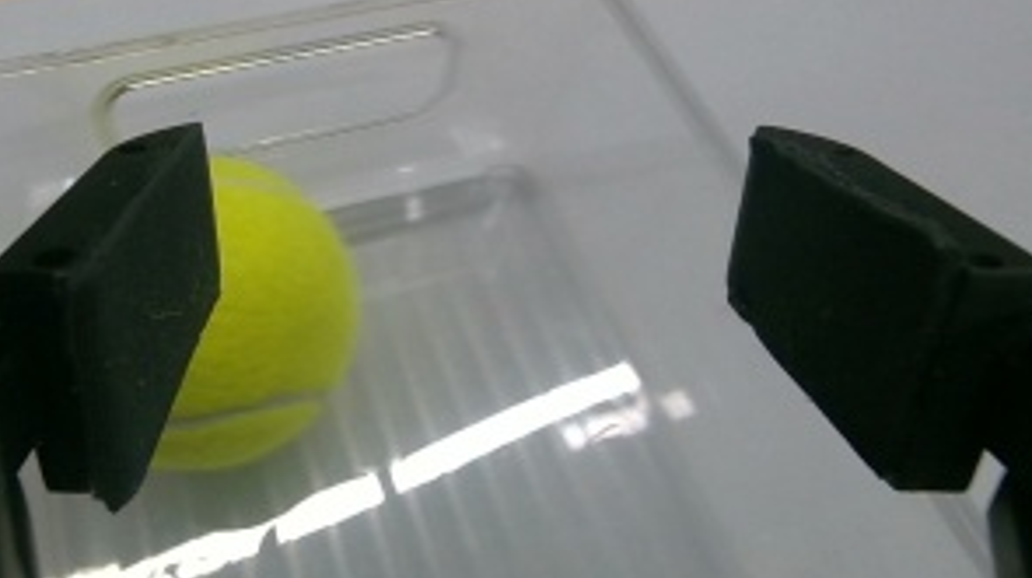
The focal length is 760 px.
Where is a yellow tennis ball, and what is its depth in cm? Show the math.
Position in the image: (271, 310)
Endpoints: (243, 462), (296, 187)
Apparent size = √((296 − 243)² + (462 − 187)²) = 280 px
True size ≈ 5.9 cm
Distance = focal length × true size ÷ apparent size = 760 × 5.9 ÷ 280 = 16.0 cm
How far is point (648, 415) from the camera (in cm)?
19.9
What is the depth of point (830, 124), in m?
0.27
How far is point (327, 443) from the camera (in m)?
0.19
